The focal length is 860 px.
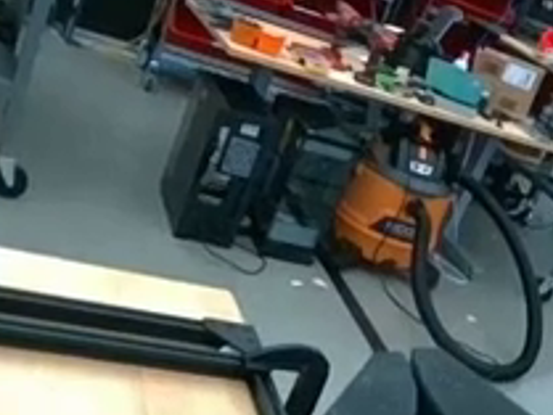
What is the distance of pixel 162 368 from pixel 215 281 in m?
2.039

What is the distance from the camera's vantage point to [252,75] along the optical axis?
3.298 meters

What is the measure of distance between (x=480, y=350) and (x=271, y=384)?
7.987 feet

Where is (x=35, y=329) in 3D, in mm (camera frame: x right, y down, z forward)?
(-226, 115, 815)

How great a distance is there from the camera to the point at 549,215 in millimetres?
4520

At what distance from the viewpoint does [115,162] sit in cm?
349.1

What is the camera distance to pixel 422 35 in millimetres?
3606

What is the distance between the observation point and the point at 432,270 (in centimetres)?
337.4

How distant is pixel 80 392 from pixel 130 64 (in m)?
4.177

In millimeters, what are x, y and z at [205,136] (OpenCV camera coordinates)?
(-252, -254, 3098)

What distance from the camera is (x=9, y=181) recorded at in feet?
9.412

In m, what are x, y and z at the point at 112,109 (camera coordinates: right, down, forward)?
(-0.763, -0.456, 4.073)

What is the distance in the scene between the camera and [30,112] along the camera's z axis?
3656mm

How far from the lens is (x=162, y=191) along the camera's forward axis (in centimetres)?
338.0

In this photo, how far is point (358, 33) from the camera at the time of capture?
3.516m

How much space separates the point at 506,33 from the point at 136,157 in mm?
2064
